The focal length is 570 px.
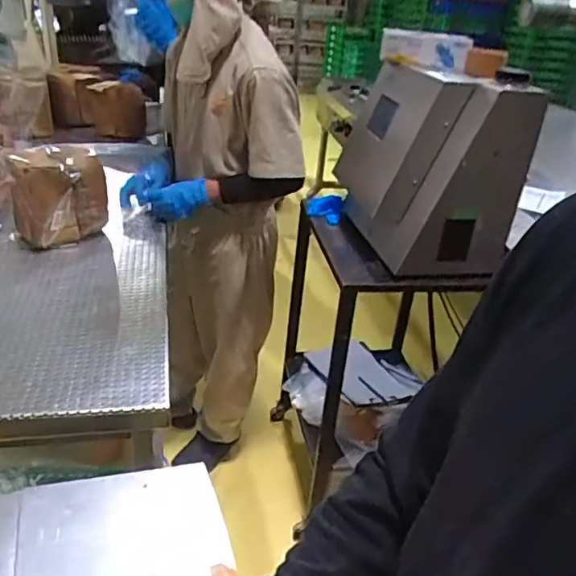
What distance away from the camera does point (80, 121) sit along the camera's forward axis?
7.003 ft

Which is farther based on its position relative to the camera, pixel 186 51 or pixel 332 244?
pixel 332 244

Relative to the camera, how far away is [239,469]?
1.873 metres

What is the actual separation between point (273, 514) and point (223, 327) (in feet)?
2.334

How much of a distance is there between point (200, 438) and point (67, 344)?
36.57 inches

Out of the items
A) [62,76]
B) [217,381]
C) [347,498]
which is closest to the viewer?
[347,498]

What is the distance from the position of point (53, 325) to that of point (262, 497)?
118.7 cm

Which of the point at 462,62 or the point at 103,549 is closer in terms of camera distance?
the point at 103,549

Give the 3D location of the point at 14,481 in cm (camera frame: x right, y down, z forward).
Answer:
(-73.4, 51.8, 152.7)

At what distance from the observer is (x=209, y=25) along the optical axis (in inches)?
41.86

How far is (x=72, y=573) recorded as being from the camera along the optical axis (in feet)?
2.026

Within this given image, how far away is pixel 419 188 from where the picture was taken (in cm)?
115.7

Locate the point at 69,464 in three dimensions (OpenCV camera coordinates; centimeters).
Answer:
(-63.1, 51.0, 164.6)

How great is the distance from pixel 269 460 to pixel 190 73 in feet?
4.271

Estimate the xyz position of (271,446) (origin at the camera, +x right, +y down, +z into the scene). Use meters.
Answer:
(-0.057, 0.545, 1.954)

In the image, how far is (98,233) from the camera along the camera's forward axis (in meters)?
1.239

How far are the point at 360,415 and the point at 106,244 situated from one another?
0.790m

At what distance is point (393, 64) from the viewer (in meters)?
1.237

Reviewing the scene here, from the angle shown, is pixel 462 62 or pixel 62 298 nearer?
pixel 62 298

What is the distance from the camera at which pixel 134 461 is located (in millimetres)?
1751

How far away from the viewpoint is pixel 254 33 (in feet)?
3.856

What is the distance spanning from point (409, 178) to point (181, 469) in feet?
2.377

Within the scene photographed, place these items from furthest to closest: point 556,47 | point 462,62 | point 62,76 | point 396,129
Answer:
point 62,76 > point 396,129 > point 462,62 > point 556,47
